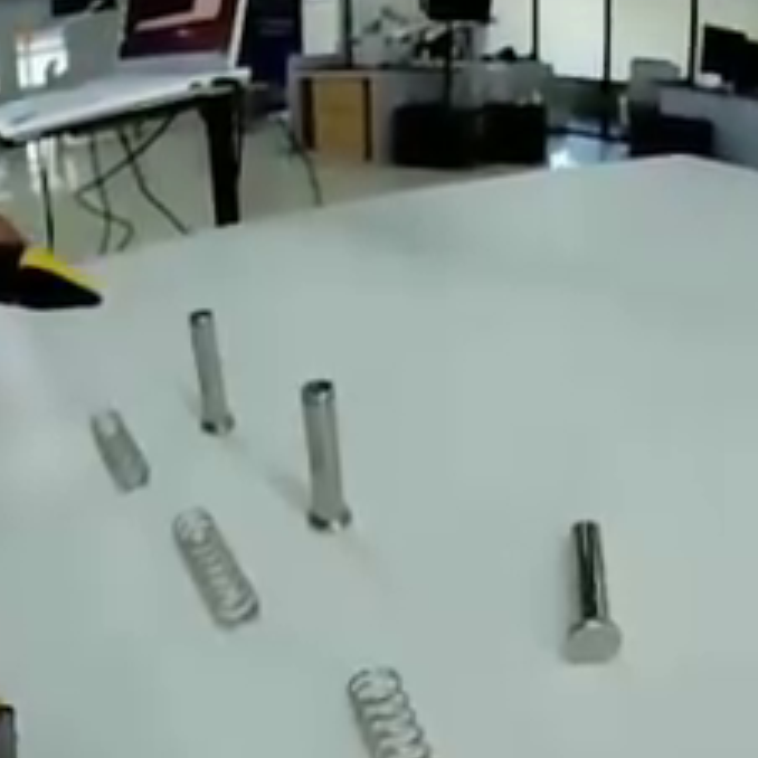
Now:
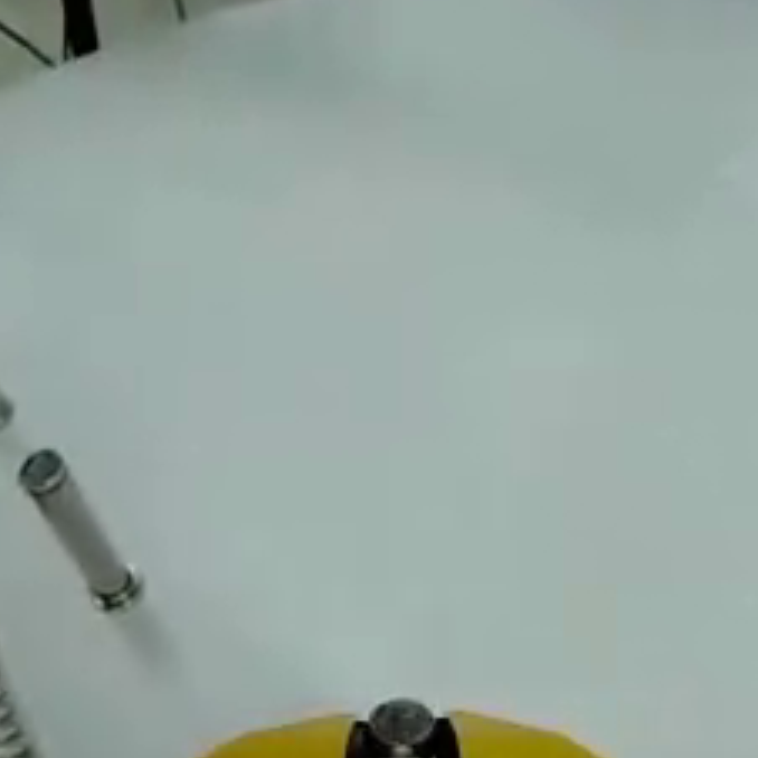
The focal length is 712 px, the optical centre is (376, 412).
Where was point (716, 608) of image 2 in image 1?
out of view
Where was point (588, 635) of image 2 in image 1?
[681, 550]
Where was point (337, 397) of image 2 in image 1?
[487, 425]
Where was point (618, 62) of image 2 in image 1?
[684, 241]
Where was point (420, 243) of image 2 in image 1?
[539, 347]
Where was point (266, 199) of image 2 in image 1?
[418, 320]
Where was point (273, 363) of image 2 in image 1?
[437, 407]
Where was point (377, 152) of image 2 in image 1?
[499, 295]
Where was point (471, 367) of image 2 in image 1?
[582, 412]
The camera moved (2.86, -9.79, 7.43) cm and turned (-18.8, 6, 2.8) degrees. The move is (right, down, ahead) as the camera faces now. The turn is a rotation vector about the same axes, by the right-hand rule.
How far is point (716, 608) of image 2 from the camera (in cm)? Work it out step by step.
In image 1: out of view, so can't triangulate
Estimated depth: about 18.6 cm
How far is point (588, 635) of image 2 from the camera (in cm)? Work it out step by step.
In image 1: (681, 550)
Lens distortion: too large to triangulate
Estimated depth: about 18.3 cm
